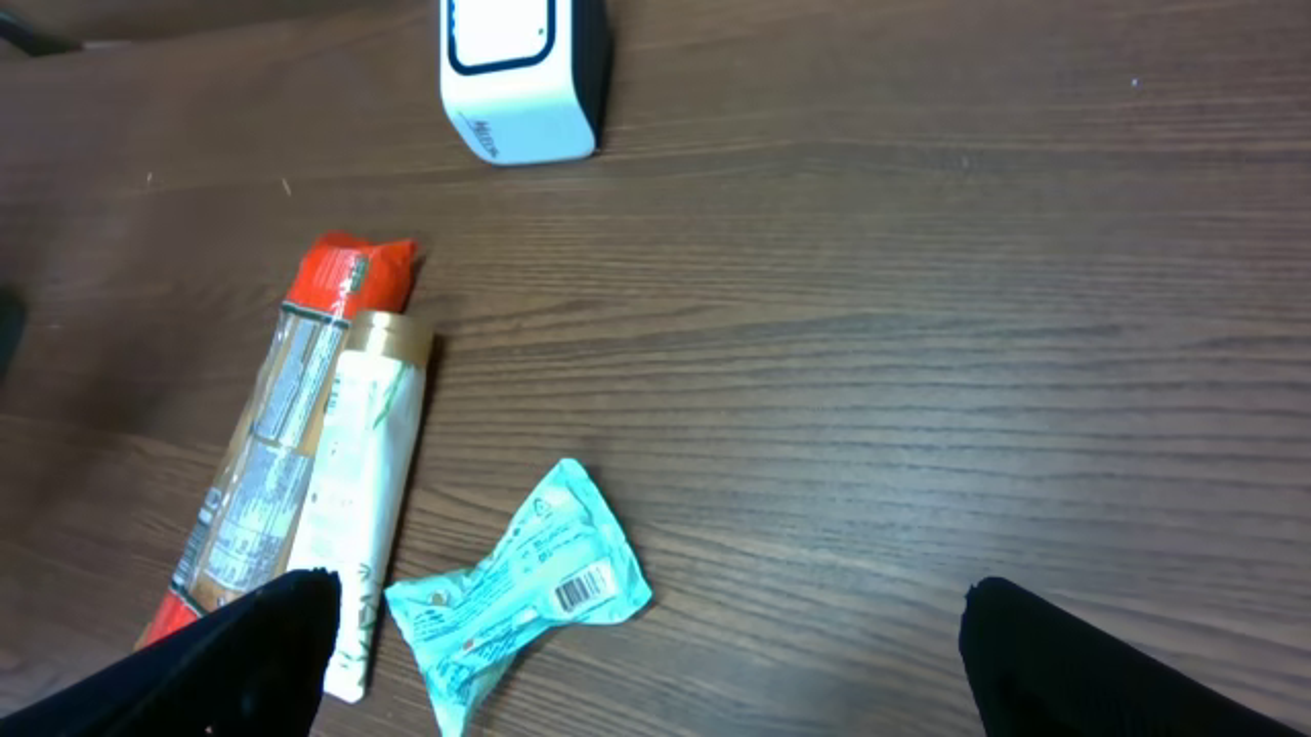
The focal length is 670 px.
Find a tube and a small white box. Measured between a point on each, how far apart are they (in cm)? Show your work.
Tube: pixel (375, 400), depth ≈ 37.4 cm
Small white box: pixel (525, 48), depth ≈ 37.9 cm
Difference in the image plane ≈ 21.8 cm
Depth difference = 37.9 − 37.4 = 0.5 cm
Straight-line distance = √(difference in the image plane² + depth difference²) = √(21.8² + 0.5²) = 21.8 cm
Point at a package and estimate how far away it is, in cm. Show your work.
Location: (558, 576)
Edge pixels: (419, 662), (617, 524)
Apparent span = √((617 − 419)² + (662 − 524)²) = 241 px
True span ≈ 11.5 cm
Depth = focal length × true span / apparent span = 670 × 11.5 / 241 = 32.0 cm
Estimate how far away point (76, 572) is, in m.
0.47
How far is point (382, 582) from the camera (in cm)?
37.4
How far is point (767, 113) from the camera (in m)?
0.39
